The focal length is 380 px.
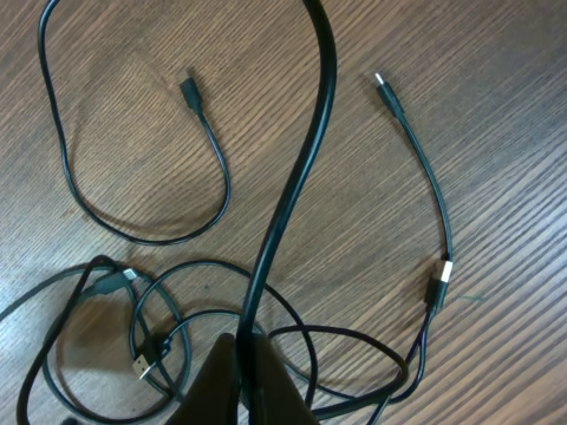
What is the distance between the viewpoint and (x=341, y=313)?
25.3 cm

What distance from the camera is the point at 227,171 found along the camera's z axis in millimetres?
240

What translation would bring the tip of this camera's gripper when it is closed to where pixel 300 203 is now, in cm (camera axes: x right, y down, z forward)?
(2.0, -4.0, 15.0)

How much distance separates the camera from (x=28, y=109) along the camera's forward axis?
0.234 meters

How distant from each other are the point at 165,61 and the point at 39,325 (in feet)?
0.656

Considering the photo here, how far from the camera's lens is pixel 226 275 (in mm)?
249

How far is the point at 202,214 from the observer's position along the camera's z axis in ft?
0.801

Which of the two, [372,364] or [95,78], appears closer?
[95,78]

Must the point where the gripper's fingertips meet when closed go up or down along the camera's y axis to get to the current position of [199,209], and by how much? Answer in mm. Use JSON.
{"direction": "up", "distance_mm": 37}

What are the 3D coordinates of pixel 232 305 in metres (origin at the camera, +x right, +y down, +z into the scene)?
(-0.034, 0.061, 0.252)

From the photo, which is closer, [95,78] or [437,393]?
[95,78]

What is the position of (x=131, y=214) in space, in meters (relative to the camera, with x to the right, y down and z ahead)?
(-0.100, 0.001, 0.243)

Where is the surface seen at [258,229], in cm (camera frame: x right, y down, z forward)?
(-1.7, 1.1, 24.6)

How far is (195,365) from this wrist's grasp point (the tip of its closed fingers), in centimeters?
18.4

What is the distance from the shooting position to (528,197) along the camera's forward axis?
24.6 cm

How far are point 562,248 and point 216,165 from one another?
0.218 meters

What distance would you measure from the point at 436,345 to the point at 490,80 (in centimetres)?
16.6

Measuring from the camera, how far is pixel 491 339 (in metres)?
0.256

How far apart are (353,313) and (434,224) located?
75 mm

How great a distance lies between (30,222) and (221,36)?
0.177m

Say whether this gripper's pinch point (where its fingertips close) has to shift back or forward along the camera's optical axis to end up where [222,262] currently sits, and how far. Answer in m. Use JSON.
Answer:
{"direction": "forward", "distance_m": 0.152}

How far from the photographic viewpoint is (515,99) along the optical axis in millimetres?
239

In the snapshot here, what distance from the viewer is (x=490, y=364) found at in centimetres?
25.8

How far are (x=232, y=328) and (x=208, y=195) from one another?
9.0 cm
